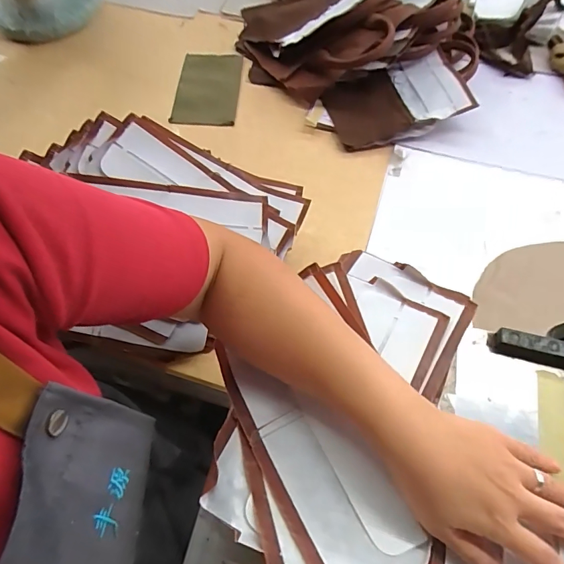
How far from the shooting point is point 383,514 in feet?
0.97

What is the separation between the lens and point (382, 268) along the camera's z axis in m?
0.40

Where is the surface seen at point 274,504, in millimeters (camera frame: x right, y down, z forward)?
(-5, 158, 293)

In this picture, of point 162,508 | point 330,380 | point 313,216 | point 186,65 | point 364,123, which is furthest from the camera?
point 186,65

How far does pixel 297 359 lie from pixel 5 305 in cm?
19.2

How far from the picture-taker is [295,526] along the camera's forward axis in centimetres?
28.5

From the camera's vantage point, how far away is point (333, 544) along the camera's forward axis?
0.28 m

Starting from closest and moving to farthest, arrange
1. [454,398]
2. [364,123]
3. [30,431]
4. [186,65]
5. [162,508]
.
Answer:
1. [30,431]
2. [454,398]
3. [162,508]
4. [364,123]
5. [186,65]

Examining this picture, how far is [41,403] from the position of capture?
0.712ft

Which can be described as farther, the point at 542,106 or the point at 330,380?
the point at 542,106

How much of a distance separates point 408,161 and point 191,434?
0.51 metres

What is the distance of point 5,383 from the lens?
0.685 ft

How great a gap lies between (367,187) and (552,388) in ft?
1.25

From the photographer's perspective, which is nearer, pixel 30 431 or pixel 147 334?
pixel 30 431

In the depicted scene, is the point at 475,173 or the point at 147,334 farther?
the point at 475,173

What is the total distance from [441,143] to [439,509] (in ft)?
1.91

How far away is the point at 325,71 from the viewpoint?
702mm

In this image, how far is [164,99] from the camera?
710 millimetres

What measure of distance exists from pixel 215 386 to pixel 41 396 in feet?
0.88

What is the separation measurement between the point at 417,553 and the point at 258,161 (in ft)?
1.85

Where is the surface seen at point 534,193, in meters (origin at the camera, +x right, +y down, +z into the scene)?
(0.383, -0.134, 0.625)

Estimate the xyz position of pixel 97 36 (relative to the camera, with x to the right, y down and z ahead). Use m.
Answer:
(-0.354, -0.470, 0.791)

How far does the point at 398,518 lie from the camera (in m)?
0.29
